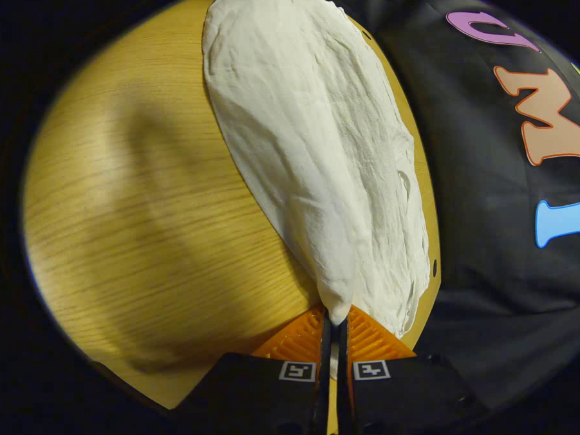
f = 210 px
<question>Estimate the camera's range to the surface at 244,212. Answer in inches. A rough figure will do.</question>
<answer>4</answer>
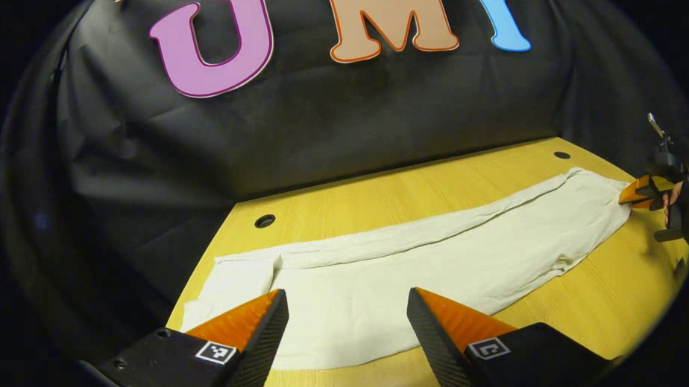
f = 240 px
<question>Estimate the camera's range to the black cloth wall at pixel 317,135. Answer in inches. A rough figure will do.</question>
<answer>20</answer>
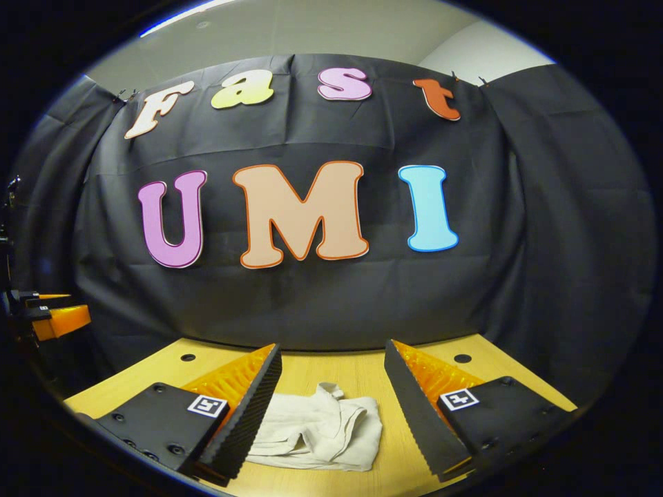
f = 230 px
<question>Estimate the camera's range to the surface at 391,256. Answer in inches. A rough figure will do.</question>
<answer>16</answer>
